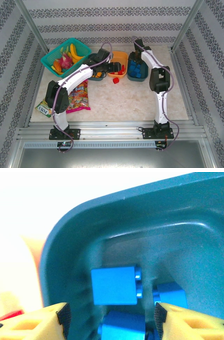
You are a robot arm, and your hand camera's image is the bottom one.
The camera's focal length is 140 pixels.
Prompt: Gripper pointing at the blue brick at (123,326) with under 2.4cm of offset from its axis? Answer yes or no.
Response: No

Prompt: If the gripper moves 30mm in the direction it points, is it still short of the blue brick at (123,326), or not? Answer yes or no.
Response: No

